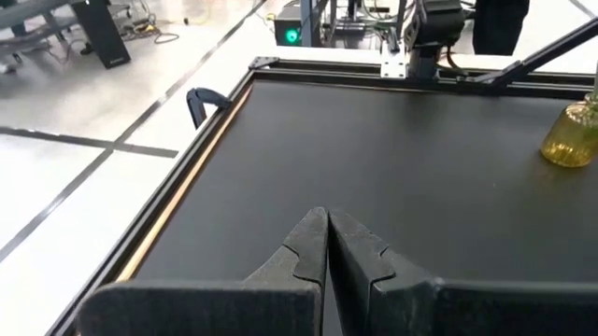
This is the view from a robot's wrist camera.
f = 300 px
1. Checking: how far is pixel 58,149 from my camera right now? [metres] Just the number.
2.08
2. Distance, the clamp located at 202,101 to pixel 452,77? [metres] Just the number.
0.52
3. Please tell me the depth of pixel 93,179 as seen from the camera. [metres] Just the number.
1.83
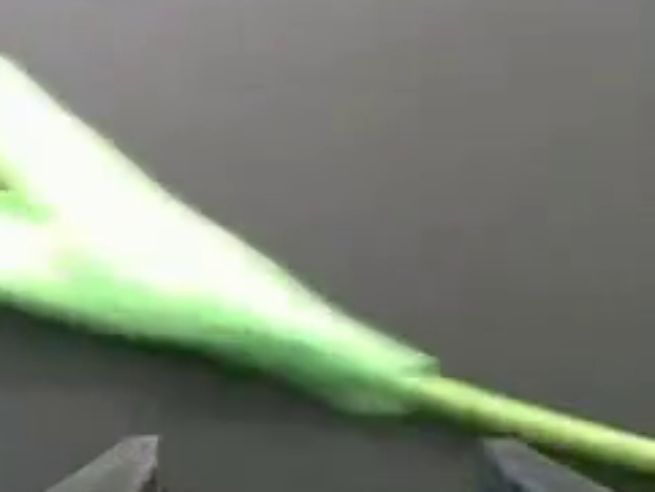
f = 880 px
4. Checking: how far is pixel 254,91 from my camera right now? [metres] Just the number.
0.17
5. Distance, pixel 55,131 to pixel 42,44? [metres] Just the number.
0.03
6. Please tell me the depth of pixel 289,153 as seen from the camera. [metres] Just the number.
0.17
